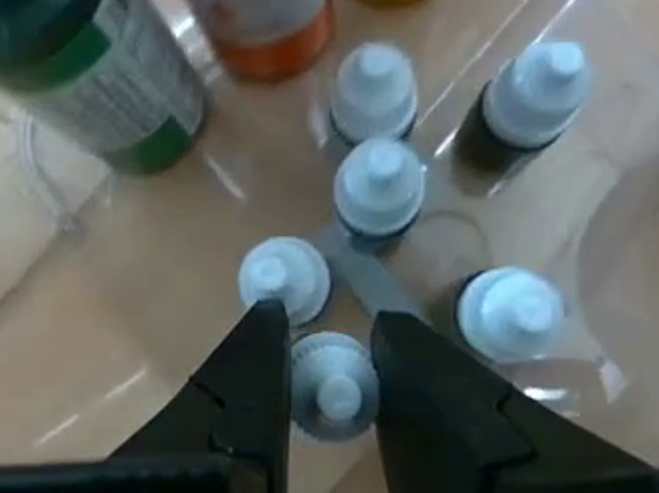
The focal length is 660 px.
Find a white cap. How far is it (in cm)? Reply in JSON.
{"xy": [374, 100], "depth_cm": 13.0}
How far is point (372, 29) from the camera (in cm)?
17.2
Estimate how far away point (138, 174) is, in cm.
17.3
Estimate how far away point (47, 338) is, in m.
0.169
